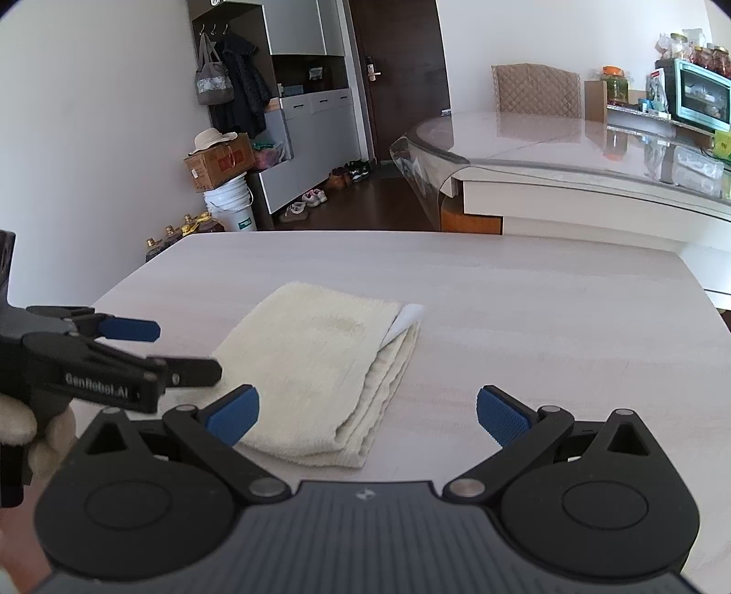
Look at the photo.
- Depth reading at point (x=350, y=291)? A rough figure will do.
- 33 cm.
- From the viewpoint of this shot, is point (x=435, y=352) under 32 cm away?
- Yes.
- What's the z-distance of point (x=167, y=147) from the camera? A rough figure will do.
- 167 cm.
- I want to know how far point (x=342, y=200) is from the camera. A rough figure will do.
- 258 cm.
- Depth reading at point (x=325, y=194)? A rough figure will do.
- 275 cm.
- Find the distance between point (x=459, y=26) and the camera. A rough figure will do.
- 122 cm.
